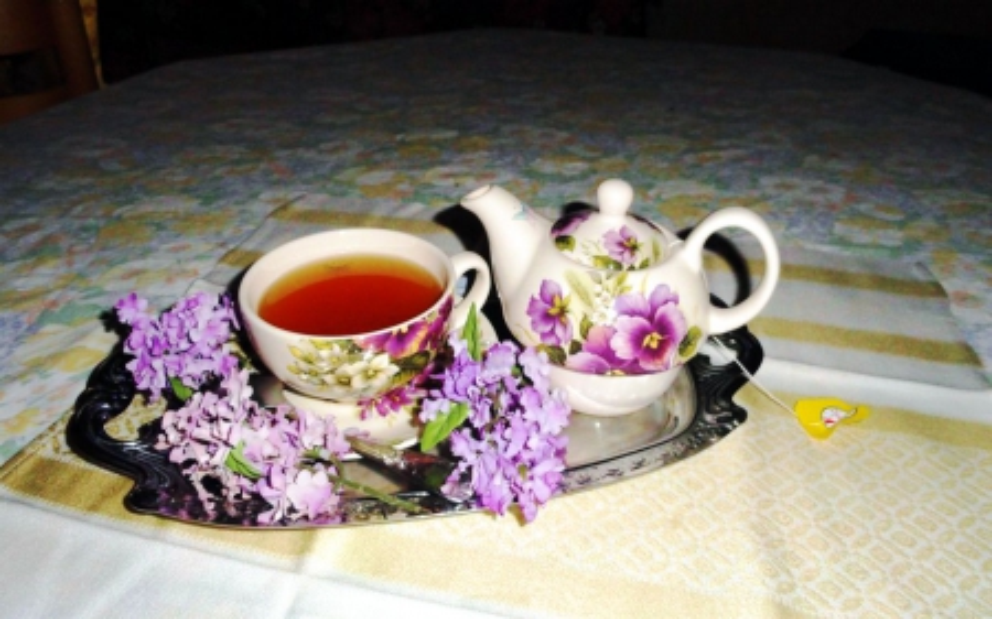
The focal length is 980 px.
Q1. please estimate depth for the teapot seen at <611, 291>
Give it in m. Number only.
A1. 0.48

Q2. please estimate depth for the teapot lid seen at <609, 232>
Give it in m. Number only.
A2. 0.50

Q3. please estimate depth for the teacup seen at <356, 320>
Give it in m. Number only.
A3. 0.52

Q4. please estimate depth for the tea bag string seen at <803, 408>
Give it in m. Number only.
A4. 0.52

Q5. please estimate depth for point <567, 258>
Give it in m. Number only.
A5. 0.49

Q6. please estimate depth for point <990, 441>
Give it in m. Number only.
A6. 0.51

